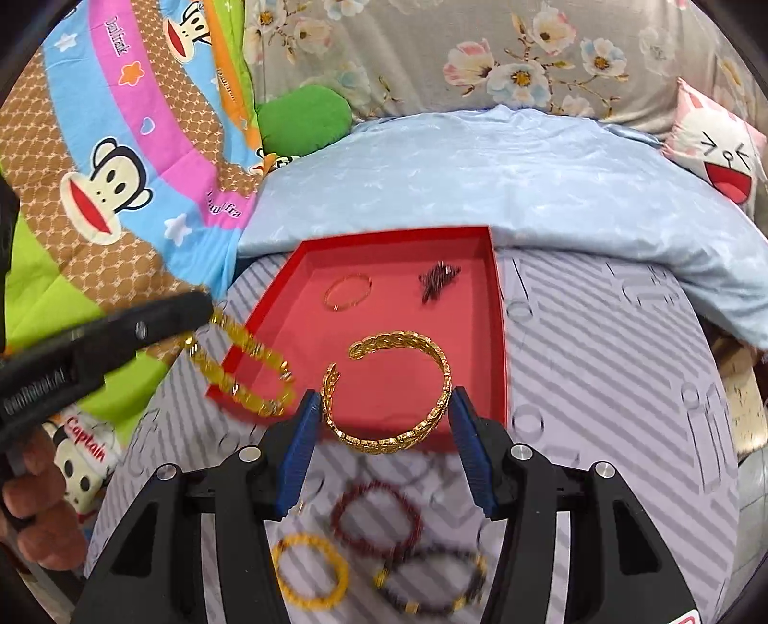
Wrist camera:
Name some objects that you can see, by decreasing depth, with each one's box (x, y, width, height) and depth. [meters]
- green cushion: [256, 85, 96, 71]; 0.794 m
- light blue blanket: [238, 106, 530, 243]; 0.405 m
- red tray: [223, 227, 284, 212]; 0.246 m
- dark brown bracelet: [330, 480, 93, 79]; 0.163 m
- thin gold bracelet: [320, 331, 132, 123]; 0.121 m

